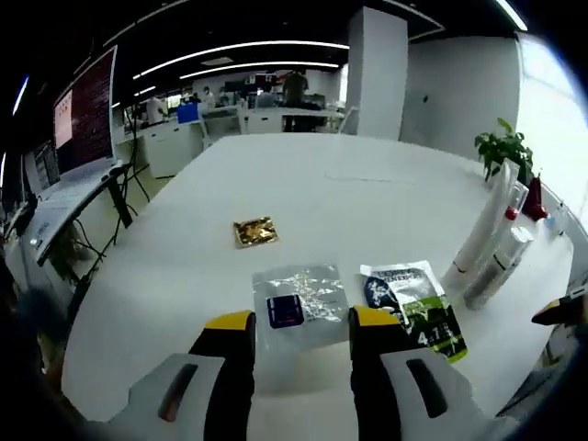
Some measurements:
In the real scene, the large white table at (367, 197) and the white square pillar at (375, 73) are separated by 2.678 m, point to point.
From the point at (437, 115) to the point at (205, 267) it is 3.417 m.
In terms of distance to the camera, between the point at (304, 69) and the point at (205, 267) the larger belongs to the point at (304, 69).
